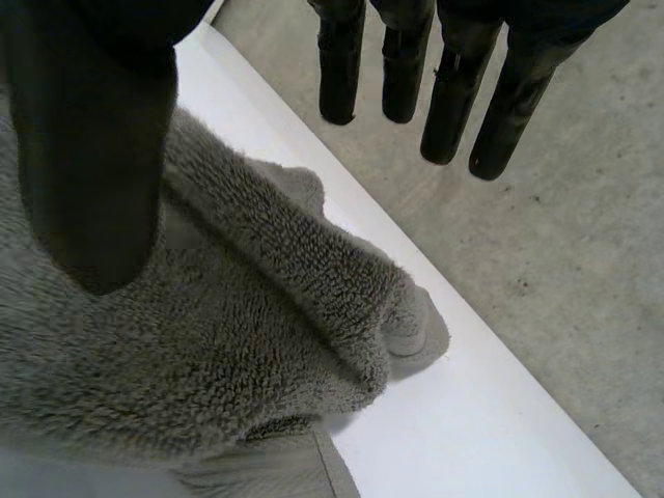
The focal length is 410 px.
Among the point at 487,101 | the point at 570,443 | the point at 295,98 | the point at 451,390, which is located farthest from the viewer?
the point at 295,98

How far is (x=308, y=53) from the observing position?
739 mm

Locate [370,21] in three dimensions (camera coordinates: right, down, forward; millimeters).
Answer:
(71, -372, 674)

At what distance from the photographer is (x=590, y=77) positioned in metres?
0.519

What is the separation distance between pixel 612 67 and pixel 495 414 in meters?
0.447

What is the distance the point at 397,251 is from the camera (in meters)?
0.552

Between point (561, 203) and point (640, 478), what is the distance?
1.149ft

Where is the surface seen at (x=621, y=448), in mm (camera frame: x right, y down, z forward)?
(366, 253, 504)

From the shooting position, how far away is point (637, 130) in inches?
19.48

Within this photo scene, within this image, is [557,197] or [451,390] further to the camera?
[557,197]

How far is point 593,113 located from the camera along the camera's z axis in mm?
518

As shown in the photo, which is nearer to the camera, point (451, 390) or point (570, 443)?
point (451, 390)

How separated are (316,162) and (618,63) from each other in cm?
40.4

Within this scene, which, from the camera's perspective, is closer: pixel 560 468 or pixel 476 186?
pixel 560 468

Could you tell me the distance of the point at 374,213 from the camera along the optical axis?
61.0 centimetres

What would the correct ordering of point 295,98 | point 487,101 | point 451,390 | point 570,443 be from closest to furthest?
point 451,390 < point 570,443 < point 487,101 < point 295,98

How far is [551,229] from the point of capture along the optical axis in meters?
0.543

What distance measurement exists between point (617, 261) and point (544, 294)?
94 millimetres

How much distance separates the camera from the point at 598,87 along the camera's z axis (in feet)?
1.689

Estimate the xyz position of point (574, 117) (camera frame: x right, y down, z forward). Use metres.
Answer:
(0.321, -0.167, 0.528)

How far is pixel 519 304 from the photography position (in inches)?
22.19

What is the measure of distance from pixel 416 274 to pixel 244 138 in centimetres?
27.3

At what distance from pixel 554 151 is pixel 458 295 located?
0.233 m
